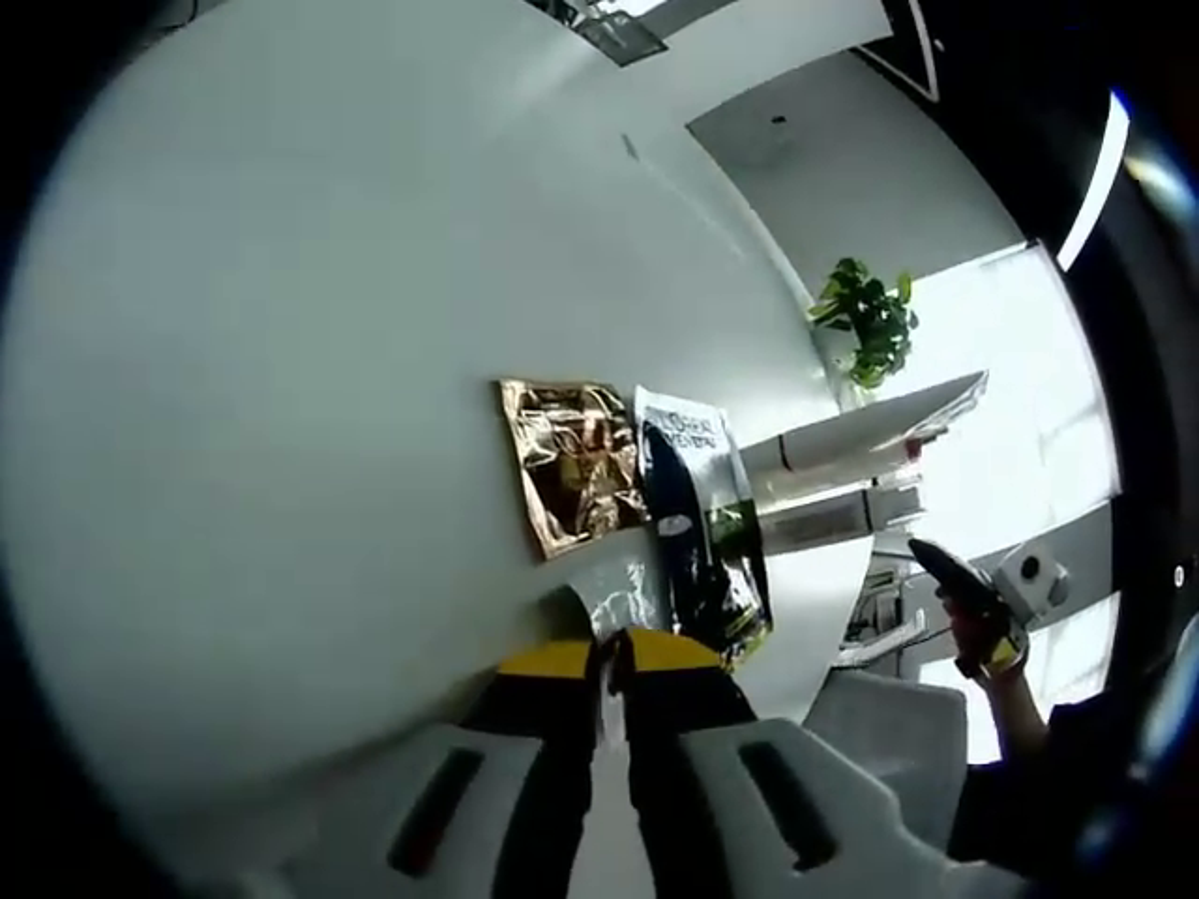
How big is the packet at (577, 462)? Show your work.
Actual size ≈ 5.9 cm
Edges: (560, 384), (595, 538)
Apparent size = √((595 - 560)² + (538 - 384)²) = 158 px
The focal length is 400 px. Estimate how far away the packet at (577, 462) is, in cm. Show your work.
Distance = focal length × actual size / apparent size = 400 × 5.9 / 158 = 14.9 cm
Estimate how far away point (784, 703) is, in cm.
23.7
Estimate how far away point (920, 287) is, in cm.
180.4
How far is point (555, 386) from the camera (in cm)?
14.9
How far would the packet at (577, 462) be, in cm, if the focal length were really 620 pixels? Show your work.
Distance = focal length × actual size / apparent size = 620 × 5.9 / 158 = 23.2 cm
